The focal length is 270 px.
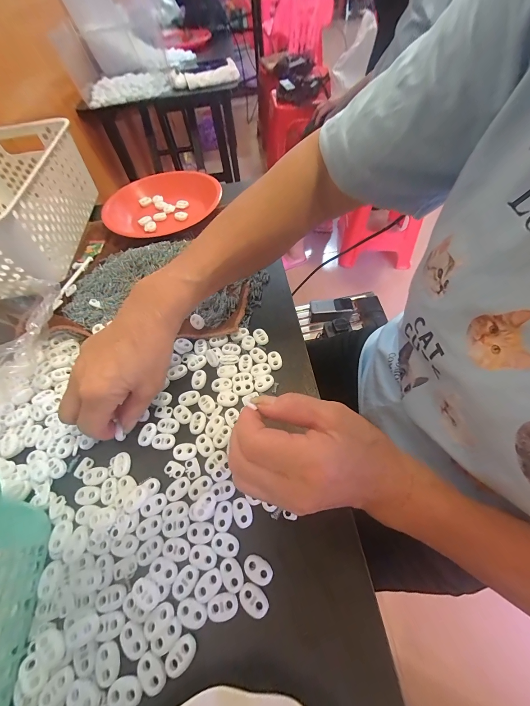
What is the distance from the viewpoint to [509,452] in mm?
184

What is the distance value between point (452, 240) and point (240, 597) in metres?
0.322

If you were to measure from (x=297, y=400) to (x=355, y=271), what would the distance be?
139.8cm

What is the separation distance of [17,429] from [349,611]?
35.0 cm

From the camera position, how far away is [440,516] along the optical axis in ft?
0.581

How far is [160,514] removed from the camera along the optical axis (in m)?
0.232

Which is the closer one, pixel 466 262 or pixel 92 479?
pixel 466 262

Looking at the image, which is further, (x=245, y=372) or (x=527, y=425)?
(x=245, y=372)

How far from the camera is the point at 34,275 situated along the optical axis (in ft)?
1.228

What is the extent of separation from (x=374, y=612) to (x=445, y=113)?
1.176 feet

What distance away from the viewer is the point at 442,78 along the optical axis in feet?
0.598

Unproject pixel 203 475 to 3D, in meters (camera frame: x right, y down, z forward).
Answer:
(-0.056, 0.112, 0.246)

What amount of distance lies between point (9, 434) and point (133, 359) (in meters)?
0.186

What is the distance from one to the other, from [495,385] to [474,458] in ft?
0.234

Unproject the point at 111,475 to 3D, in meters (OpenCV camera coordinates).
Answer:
(-0.146, 0.116, 0.256)

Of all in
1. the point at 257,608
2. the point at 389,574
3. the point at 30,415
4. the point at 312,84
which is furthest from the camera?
the point at 312,84

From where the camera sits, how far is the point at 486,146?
0.185 metres

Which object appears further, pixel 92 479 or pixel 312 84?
pixel 312 84

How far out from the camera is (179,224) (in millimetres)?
458

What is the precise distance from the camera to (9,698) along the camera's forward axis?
0.581 feet

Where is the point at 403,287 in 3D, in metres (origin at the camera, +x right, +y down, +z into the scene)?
(0.724, -0.343, 1.406)

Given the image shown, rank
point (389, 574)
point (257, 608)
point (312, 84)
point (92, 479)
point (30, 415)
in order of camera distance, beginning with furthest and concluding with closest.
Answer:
point (312, 84)
point (389, 574)
point (30, 415)
point (92, 479)
point (257, 608)

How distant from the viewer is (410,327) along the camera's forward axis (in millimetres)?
271
